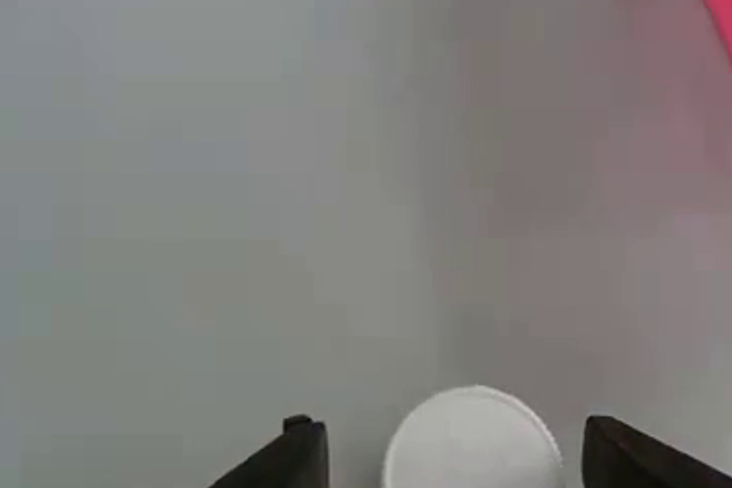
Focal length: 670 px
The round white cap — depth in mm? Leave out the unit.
97

